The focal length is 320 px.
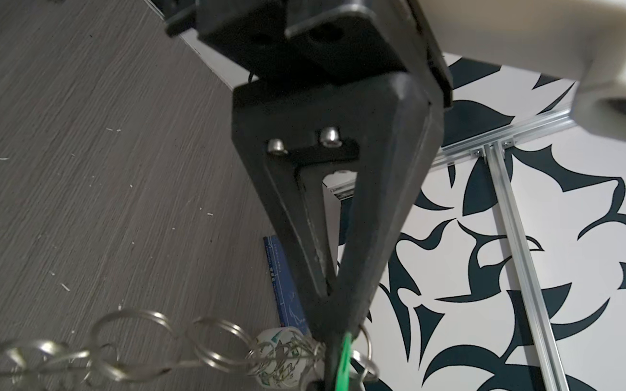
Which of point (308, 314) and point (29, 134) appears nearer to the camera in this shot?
point (308, 314)

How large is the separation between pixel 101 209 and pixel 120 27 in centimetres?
25.1

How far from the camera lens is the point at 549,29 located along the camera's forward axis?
81 mm

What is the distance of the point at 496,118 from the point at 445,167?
0.151 m

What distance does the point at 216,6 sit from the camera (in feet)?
0.280

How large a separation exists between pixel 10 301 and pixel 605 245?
808 mm

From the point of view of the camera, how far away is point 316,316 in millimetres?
109

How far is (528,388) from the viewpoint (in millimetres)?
490

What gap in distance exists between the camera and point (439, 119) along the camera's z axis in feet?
0.367

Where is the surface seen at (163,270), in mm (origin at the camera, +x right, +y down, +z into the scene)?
(-193, 93, 429)

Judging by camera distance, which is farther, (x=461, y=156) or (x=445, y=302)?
(x=461, y=156)

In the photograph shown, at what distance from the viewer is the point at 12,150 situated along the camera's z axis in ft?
1.112

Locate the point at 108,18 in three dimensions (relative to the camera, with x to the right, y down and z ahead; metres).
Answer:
(-0.273, -0.222, 0.466)

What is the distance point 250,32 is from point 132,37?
497 mm

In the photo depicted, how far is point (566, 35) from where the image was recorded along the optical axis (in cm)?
7.9

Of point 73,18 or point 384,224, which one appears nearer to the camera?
point 384,224

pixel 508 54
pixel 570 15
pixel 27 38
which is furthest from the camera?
pixel 27 38

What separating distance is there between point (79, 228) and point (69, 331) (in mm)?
100

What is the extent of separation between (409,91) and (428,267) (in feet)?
2.199

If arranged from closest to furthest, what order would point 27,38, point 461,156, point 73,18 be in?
point 27,38 < point 73,18 < point 461,156

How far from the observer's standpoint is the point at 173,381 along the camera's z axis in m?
0.401

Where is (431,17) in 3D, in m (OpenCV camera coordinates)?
(0.038, -0.053, 0.104)

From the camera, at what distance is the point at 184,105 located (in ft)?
1.747
